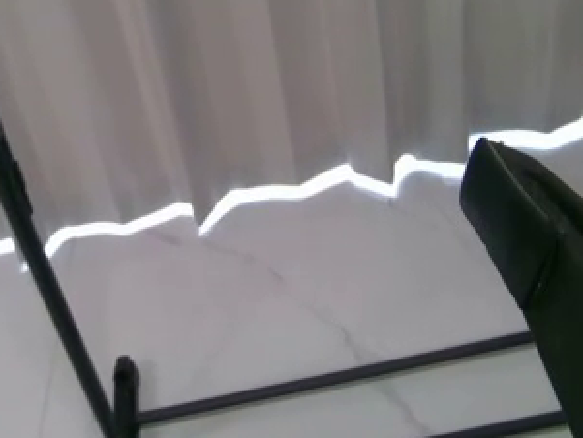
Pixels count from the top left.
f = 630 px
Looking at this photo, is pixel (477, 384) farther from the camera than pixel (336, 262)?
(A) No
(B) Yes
A

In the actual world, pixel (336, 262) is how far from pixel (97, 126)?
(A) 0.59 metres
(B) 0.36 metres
A

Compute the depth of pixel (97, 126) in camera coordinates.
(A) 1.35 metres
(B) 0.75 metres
A

